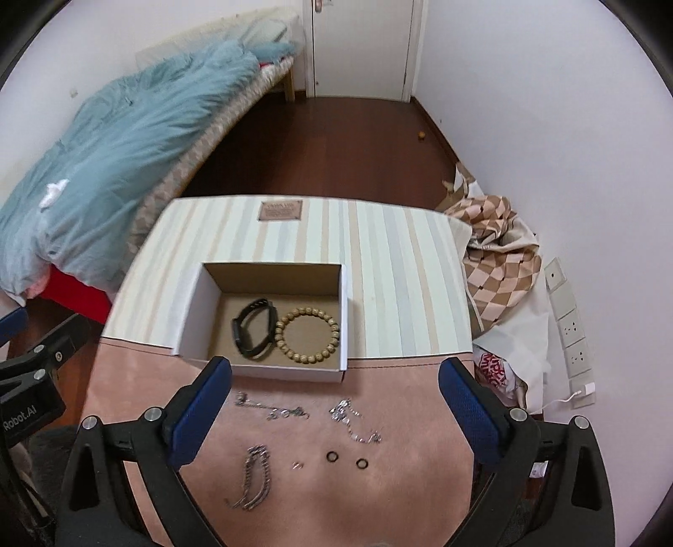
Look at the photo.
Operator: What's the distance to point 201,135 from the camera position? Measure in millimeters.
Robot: About 618 mm.
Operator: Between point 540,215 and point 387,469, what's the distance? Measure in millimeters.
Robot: About 851 mm.
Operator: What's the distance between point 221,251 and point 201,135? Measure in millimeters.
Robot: About 517 mm.
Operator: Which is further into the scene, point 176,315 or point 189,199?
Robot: Point 189,199.
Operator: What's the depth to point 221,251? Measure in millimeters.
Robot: About 387 mm.
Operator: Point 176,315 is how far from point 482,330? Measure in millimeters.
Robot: About 715 mm.
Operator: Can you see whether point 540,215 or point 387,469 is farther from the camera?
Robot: Point 540,215.
